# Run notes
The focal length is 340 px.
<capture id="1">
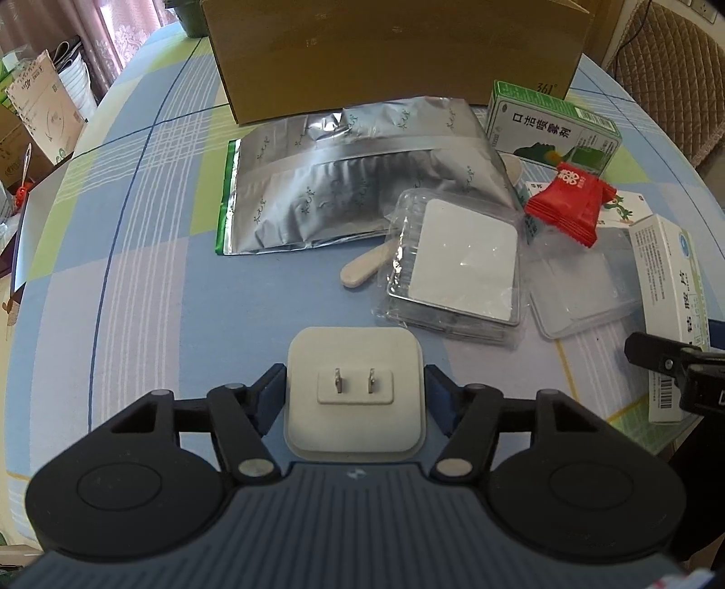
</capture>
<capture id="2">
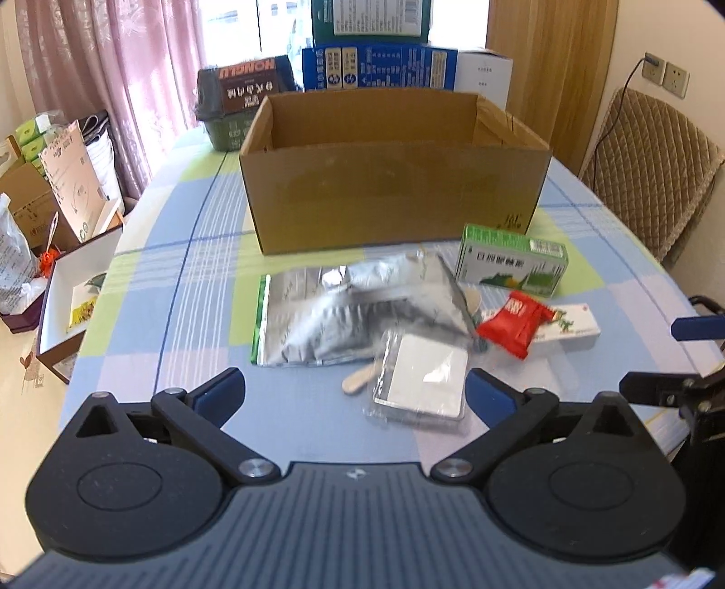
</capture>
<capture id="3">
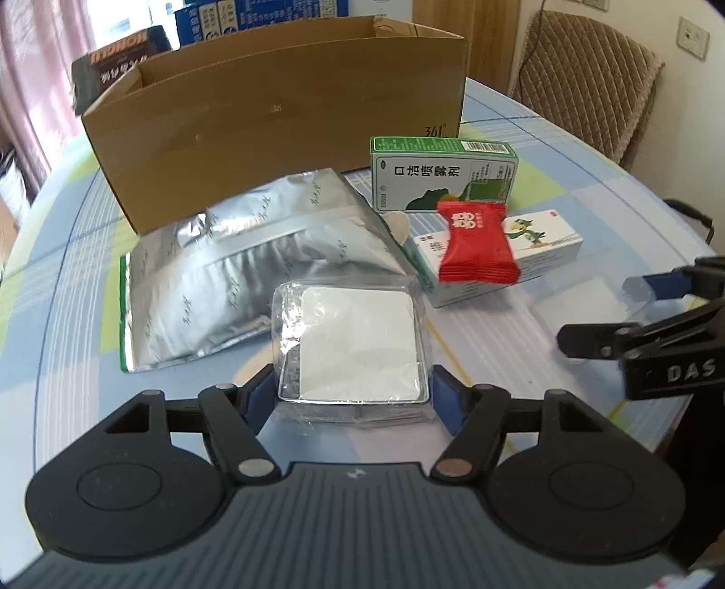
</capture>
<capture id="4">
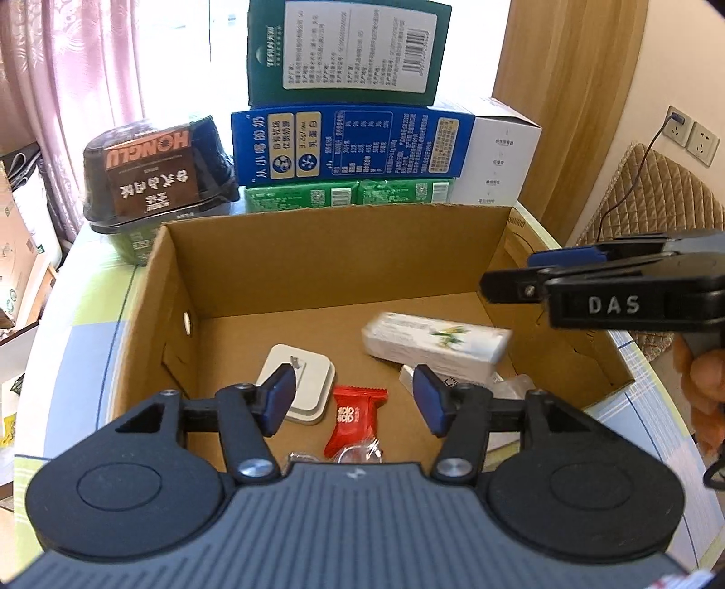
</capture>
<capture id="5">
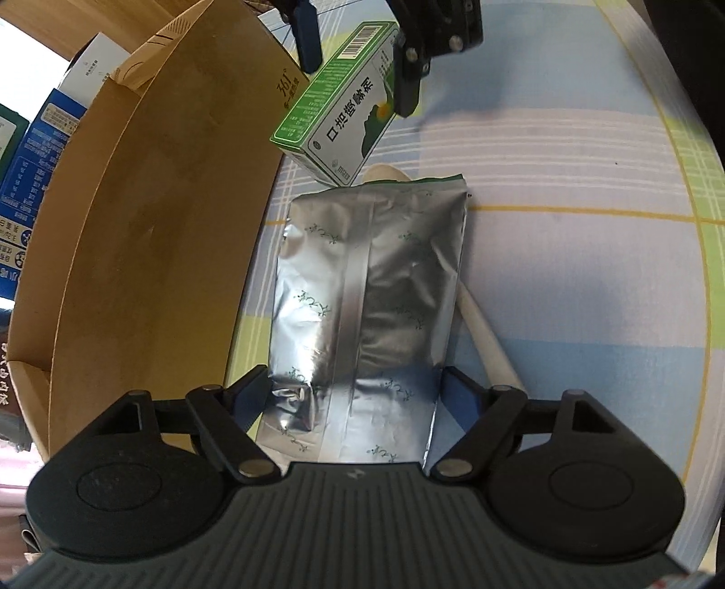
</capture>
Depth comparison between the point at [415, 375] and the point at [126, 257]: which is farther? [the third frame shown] the point at [126, 257]
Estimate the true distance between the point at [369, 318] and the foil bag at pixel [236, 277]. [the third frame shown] 7.2 cm
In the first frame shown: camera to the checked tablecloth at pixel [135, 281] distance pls 18.6 cm
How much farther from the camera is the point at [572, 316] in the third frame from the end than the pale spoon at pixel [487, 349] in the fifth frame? 5.3 cm
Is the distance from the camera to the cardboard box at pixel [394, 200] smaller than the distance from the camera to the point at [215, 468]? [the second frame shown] no
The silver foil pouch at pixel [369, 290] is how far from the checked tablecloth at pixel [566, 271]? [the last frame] 9.7 cm
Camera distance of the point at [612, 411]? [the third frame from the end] 14.7 cm
